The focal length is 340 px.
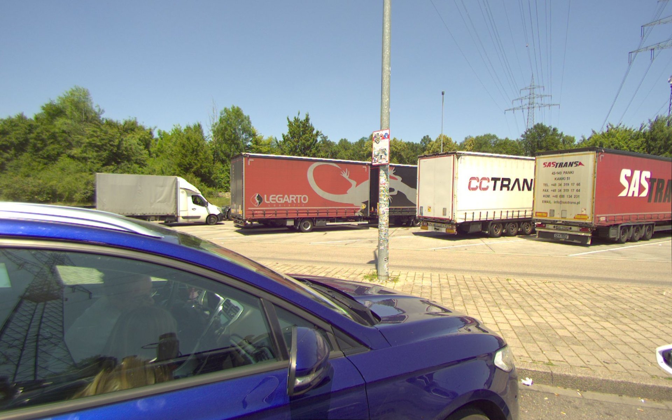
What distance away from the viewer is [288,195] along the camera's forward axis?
60.9ft

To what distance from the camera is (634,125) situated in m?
37.0

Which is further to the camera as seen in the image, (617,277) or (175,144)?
(175,144)

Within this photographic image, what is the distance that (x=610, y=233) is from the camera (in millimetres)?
15427

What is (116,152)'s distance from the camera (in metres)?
36.5

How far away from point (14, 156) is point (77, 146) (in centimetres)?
725

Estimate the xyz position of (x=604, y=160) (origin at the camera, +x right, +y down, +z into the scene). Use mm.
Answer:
(11279, -2142, 14628)

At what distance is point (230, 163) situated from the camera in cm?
1903

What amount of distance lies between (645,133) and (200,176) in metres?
47.7

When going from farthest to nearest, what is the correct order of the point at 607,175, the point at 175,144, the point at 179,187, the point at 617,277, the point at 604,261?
1. the point at 175,144
2. the point at 179,187
3. the point at 607,175
4. the point at 604,261
5. the point at 617,277

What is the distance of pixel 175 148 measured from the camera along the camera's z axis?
3758 cm

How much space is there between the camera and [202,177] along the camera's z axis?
125ft

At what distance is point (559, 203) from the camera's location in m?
15.3

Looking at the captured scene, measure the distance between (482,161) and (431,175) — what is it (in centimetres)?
254

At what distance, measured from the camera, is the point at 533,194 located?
16.3 m

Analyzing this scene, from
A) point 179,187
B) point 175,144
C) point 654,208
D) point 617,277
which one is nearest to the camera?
point 617,277

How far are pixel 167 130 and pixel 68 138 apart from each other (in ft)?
34.5

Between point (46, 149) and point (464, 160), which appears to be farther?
point (46, 149)

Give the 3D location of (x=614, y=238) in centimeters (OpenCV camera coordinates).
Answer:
(1269, 113, 1585)

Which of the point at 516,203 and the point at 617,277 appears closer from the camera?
the point at 617,277

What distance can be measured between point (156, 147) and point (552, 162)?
43.4 meters

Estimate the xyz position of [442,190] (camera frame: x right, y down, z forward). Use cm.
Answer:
(491, -99, 1630)

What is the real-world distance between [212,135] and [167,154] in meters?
6.15
